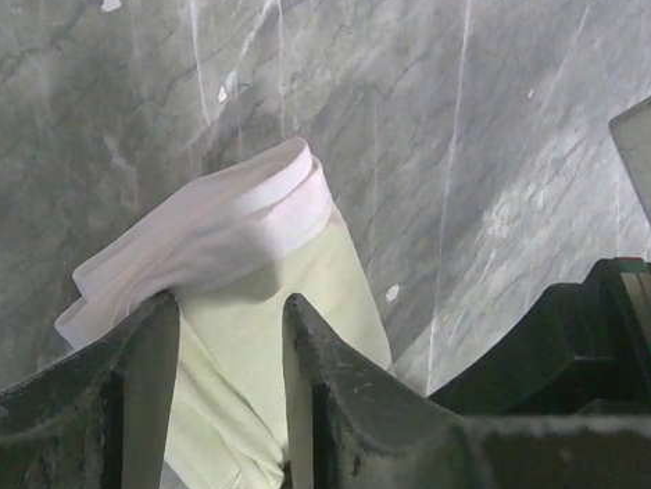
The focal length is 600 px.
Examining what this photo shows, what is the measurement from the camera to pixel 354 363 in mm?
98

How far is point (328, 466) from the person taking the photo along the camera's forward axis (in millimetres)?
71

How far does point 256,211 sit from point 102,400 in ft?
0.247

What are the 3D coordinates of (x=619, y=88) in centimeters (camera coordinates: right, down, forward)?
(13.9, -7.5, 30.3)

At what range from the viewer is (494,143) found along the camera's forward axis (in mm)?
241

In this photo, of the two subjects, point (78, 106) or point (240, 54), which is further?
point (240, 54)

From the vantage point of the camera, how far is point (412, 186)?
21.3 cm

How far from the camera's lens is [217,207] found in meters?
0.142

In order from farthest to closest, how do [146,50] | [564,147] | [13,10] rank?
[564,147] > [146,50] > [13,10]

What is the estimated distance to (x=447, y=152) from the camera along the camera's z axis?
221 mm

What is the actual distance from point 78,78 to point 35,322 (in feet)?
0.183

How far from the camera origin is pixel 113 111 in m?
0.126

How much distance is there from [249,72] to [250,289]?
0.058m

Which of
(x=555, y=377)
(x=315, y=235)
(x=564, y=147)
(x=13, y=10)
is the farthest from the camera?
(x=564, y=147)

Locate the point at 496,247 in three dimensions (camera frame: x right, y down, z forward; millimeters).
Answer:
(73, 1, 272)

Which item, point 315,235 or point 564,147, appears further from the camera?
point 564,147

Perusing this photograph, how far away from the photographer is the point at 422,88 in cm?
19.8

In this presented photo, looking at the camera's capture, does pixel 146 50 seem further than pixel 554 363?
No

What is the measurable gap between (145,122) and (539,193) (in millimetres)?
203

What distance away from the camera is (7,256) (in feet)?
0.394

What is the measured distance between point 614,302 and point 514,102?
11.2cm

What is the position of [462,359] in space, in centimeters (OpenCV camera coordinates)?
(6.2, 5.2, 28.6)

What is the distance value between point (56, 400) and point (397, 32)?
146 mm
